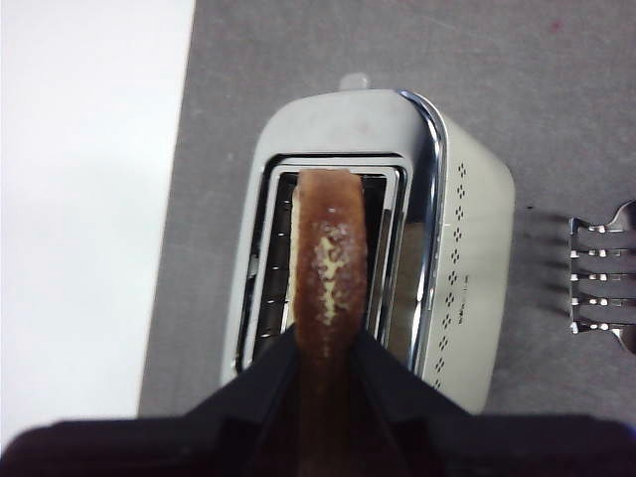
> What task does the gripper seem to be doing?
Putting bread into or taking it out of a toaster.
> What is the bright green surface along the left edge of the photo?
It's white, not bright green.
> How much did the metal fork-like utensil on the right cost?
Can't tell from the photo.
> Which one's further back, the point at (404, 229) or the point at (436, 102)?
point at (436, 102)
